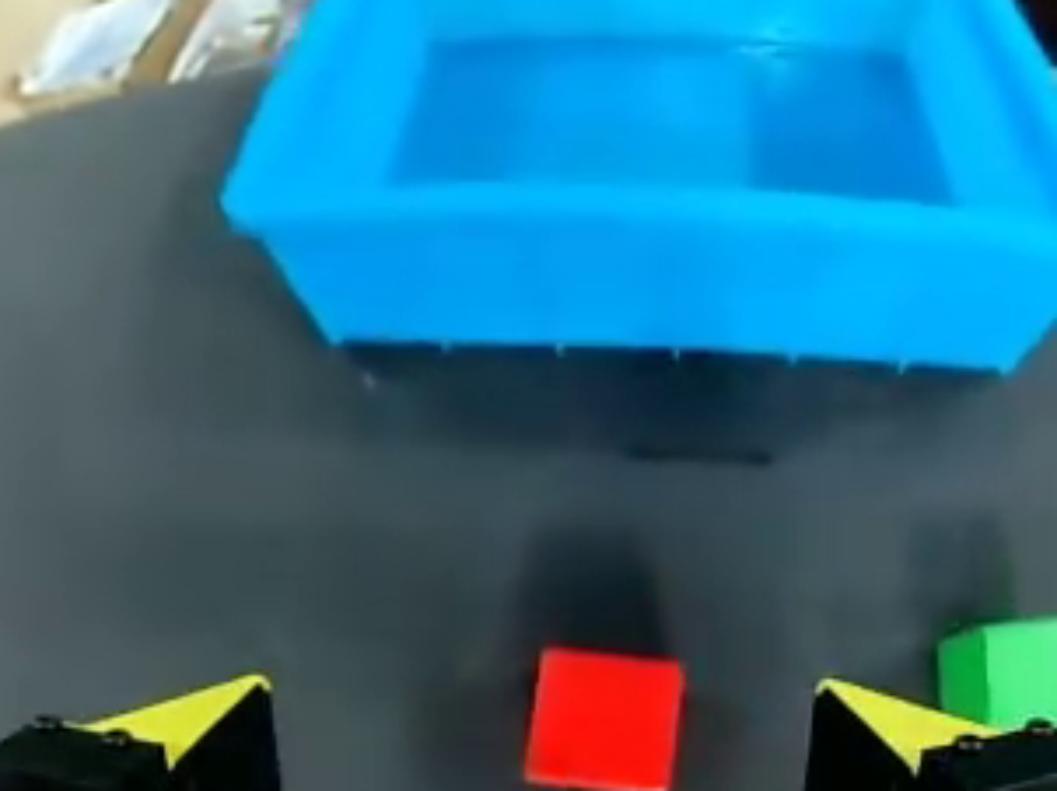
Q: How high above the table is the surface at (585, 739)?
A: 2.8cm
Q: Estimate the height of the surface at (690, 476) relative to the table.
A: 0.0cm
